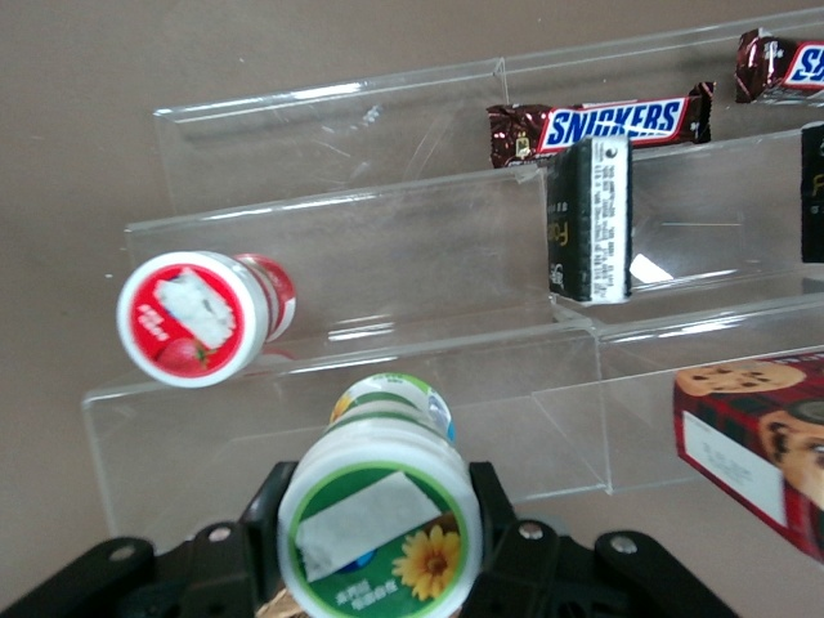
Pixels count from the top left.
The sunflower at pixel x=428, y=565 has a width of 1.5 centimetres.
